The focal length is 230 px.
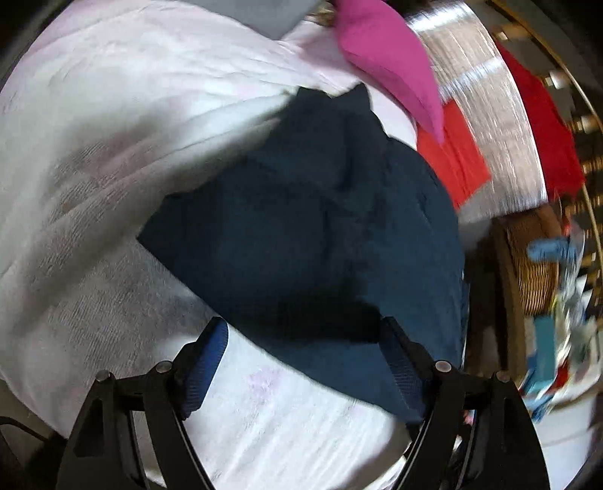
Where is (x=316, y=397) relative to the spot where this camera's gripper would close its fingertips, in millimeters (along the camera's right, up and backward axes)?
(12, -78, -33)

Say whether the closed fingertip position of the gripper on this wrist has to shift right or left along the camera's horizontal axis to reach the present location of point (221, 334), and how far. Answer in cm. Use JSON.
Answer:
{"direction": "left", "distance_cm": 3.9}

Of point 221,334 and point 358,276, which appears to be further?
point 358,276

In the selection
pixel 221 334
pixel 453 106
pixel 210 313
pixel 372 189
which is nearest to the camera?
pixel 221 334

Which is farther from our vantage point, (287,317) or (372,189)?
(372,189)

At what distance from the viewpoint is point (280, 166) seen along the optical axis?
12.8cm

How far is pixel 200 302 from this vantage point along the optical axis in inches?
4.84

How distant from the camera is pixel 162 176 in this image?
0.119 metres

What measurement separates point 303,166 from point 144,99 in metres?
0.138

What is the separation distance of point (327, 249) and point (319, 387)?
11.8 cm

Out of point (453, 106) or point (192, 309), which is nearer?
point (192, 309)

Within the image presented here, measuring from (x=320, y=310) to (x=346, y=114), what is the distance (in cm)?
16.3

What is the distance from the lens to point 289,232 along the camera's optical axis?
0.123 m

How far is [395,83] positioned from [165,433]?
0.552 meters

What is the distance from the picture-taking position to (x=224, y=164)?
5.97 inches

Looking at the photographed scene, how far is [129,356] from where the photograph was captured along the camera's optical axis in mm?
88

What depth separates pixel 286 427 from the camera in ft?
0.457

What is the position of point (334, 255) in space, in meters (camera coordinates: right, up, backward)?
(0.019, 0.002, -0.131)

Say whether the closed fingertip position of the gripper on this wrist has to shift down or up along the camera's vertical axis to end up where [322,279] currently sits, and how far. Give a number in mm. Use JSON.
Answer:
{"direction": "up", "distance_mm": 23}

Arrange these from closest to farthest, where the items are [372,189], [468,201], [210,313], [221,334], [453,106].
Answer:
1. [221,334]
2. [210,313]
3. [372,189]
4. [453,106]
5. [468,201]

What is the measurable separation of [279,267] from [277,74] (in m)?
0.272

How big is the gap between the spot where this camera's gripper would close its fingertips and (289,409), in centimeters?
7.9

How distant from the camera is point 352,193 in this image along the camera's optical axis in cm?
14.5

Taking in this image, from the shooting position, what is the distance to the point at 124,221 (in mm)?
100

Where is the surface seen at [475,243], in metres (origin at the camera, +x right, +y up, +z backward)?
(0.972, 0.085, -1.020)

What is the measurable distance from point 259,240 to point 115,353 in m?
0.101

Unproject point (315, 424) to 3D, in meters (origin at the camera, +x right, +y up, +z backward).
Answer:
(0.012, -0.139, -0.157)
